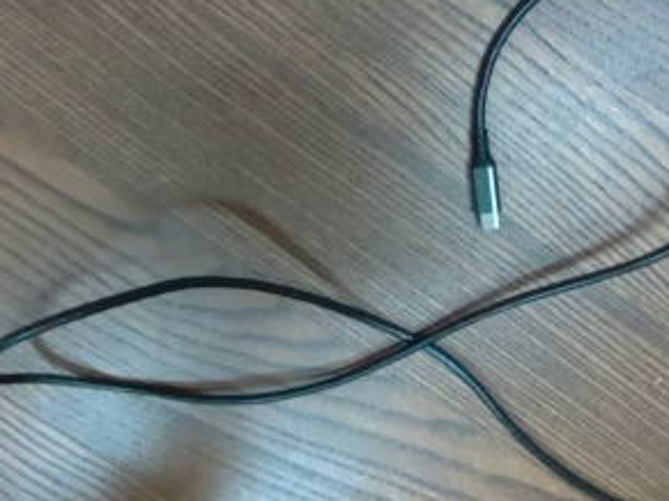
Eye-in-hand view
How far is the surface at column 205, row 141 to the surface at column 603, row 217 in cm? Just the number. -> 18.2
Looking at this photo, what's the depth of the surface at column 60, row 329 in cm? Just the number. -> 36.3
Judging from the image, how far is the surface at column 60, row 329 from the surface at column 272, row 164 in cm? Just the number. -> 13.2
